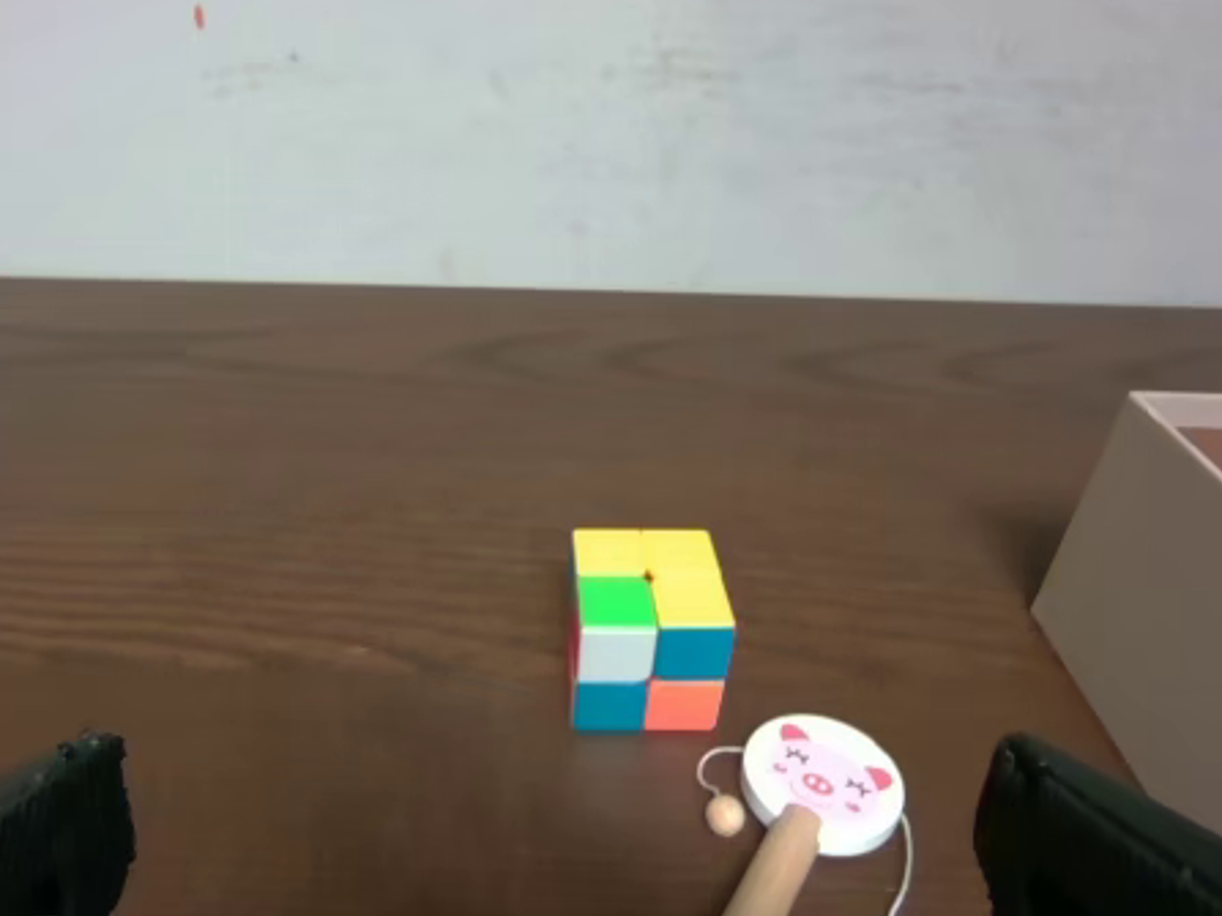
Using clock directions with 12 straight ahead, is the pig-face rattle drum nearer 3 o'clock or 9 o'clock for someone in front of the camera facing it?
9 o'clock
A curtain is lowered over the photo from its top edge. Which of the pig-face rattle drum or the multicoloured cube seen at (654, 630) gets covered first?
the multicoloured cube
